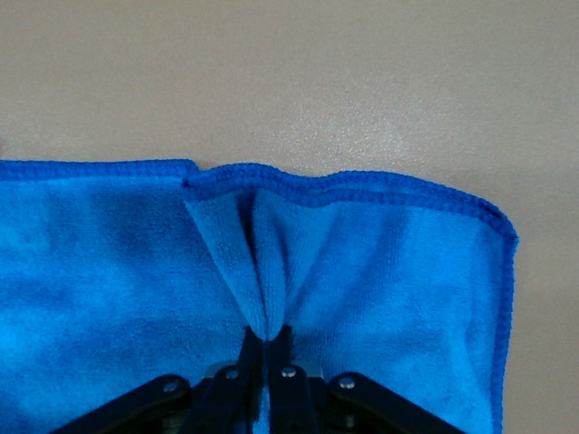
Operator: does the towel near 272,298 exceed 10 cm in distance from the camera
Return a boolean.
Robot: True
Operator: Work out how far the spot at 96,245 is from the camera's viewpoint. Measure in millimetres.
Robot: It's 138 mm away.
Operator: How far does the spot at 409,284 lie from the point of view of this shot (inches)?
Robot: About 5.6 in.
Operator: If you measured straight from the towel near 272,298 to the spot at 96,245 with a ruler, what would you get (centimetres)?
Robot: Just about 7.3 cm.
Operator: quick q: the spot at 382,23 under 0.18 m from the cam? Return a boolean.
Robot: True
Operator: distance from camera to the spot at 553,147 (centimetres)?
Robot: The depth is 14.4 cm.
